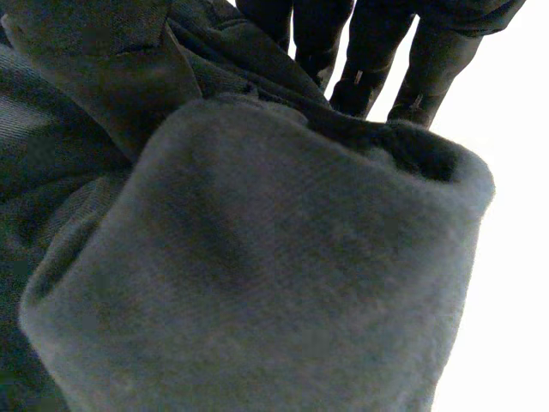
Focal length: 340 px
### The spot at (x=526, y=22) — depth?
It's about 24.5 inches away.

### need distance the spot at (x=533, y=334) to the spot at (x=530, y=354)
My estimate is 1.2 inches.

### Estimate, in the real 3D scene, the distance from the spot at (x=526, y=22) to the spot at (x=490, y=139).
My estimate is 9.7 inches.

### How far into the scene is the spot at (x=490, y=139), counting from the camera?
Roughly 22.9 inches from the viewpoint.

